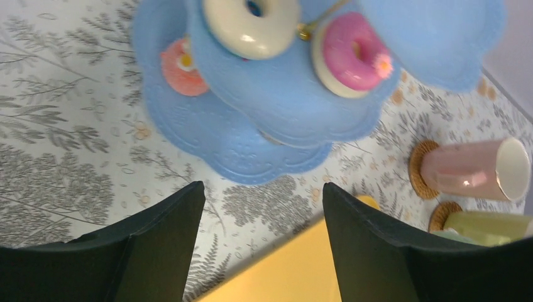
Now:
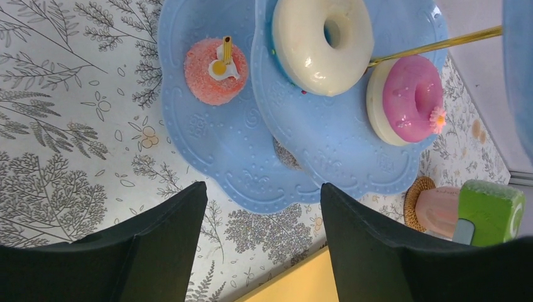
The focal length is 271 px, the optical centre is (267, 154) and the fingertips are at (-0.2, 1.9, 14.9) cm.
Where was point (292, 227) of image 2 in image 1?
[288, 199]
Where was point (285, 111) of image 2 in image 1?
[231, 78]
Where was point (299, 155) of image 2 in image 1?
[250, 115]
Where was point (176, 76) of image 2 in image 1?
[155, 75]
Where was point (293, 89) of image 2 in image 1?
[238, 59]
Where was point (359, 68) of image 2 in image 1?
[289, 29]
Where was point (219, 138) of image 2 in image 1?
[202, 123]
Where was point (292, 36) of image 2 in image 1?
[218, 14]
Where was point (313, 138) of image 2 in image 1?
[265, 99]
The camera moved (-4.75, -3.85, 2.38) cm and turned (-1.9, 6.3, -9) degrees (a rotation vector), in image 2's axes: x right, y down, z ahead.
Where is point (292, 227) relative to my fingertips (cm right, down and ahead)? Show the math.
In image 1: (288, 199)
Lens distortion: small
With the camera's turn undone = (288, 199) rotated by (1.9, -6.3, 9) degrees = (252, 190)
Shift in x = 252 - 292 = -40 px
Pixels from centre = 252 - 267 = -15 px
Depth = (focal length * move right - pixels from centre * move ahead) / shift = (271 * (-4.75) - (-15) * 2.38) / (-40) = (-1287.25 - (-35.7)) / (-40) = -1251.55 / (-40) = 31.3 cm
Right of the camera = (x - centre x) * depth / focal length = (292 - 267) * 31.3 / 271 = 2.9 cm
Down from the camera = (y - centre y) * depth / focal length = (227 - 154) * 31.3 / 271 = 8.4 cm
Offset = (right, down, depth) - fingertips = (2.9, 8.4, 31.3) - (-0.2, 1.9, 14.9) = (3.1, 6.5, 16.4) cm
Would the fingertips close on that exact spot? no
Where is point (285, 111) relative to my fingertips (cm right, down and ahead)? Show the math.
In image 1: (231, 78)
Lens distortion: small
With the camera's turn undone = (231, 78) rotated by (1.9, -6.3, 9) degrees = (213, 59)
Shift in x = 213 - 285 = -72 px
Pixels from centre = 213 - 267 = -54 px
Depth = (focal length * move right - pixels from centre * move ahead) / shift = (271 * (-4.75) - (-54) * 2.38) / (-72) = (-1287.25 - (-128.52)) / (-72) = -1158.73 / (-72) = 16.1 cm
Right of the camera = (x - centre x) * depth / focal length = (285 - 267) * 16.1 / 271 = 1.1 cm
Down from the camera = (y - centre y) * depth / focal length = (111 - 154) * 16.1 / 271 = -2.6 cm
Offset = (right, down, depth) - fingertips = (1.1, -2.6, 16.1) - (-0.2, 1.9, 14.9) = (1.3, -4.5, 1.2) cm
Would the fingertips close on that exact spot? no
